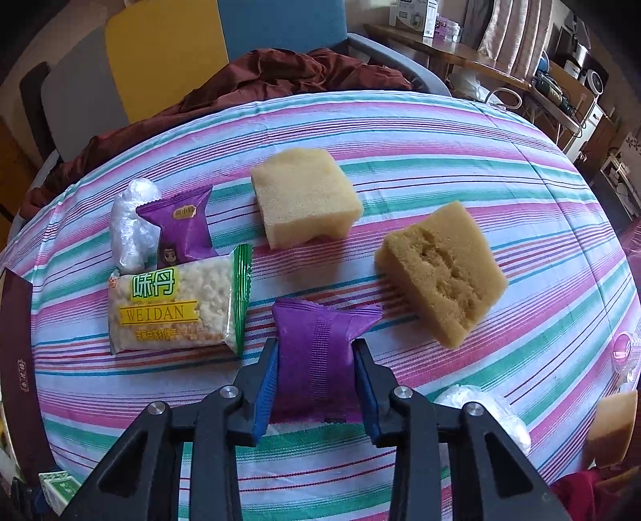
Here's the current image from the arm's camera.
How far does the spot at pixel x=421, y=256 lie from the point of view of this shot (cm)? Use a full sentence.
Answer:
The spot at pixel x=421, y=256 lies at roughly 12.1 centimeters from the camera.
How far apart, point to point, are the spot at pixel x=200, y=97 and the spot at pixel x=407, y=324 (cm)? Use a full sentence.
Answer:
In the real scene, the spot at pixel x=200, y=97 and the spot at pixel x=407, y=324 are separated by 46.9 centimeters, point to point.
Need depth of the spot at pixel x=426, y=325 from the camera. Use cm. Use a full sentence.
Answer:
The spot at pixel x=426, y=325 sits 12.9 centimeters from the camera.
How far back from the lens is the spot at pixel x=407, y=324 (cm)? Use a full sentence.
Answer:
In camera coordinates, the spot at pixel x=407, y=324 has a depth of 13.6 centimeters.
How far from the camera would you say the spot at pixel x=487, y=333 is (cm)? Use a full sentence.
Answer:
Along the camera's viewing axis, the spot at pixel x=487, y=333 is 13.0 centimeters out.
